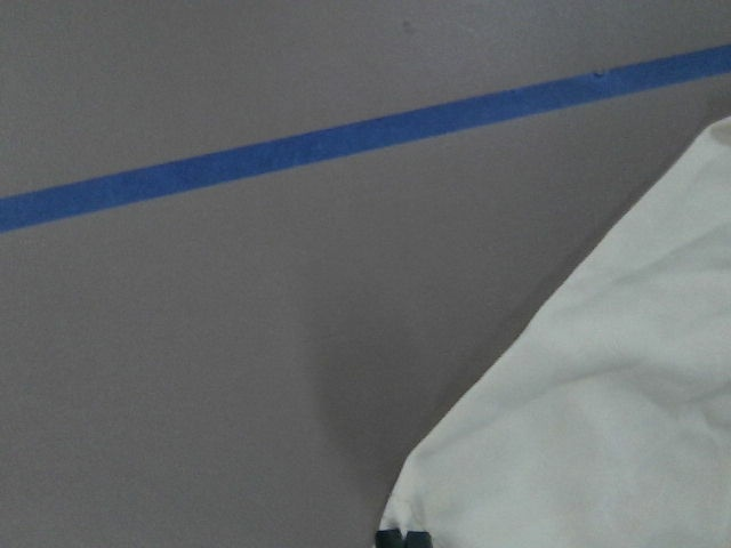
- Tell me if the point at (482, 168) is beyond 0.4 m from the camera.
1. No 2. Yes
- 1. No
